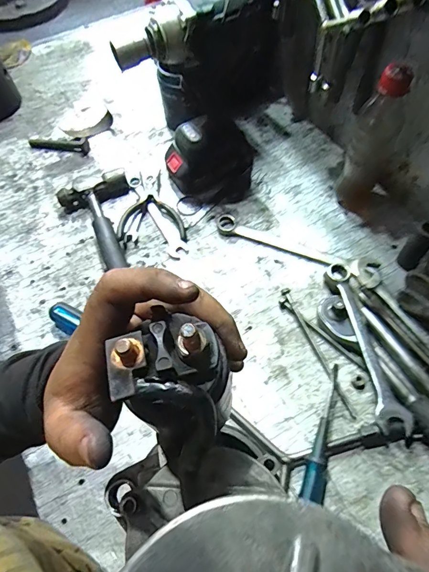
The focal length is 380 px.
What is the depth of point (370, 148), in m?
0.45
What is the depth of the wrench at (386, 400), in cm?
42.5
